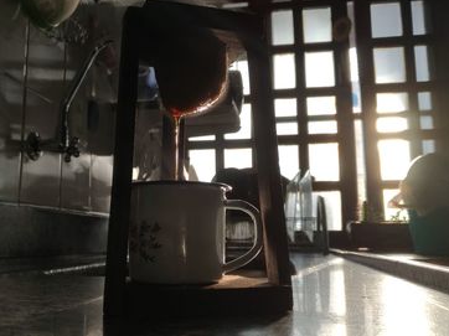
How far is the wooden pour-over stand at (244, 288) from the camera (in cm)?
39.9
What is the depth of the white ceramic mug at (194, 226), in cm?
40.4
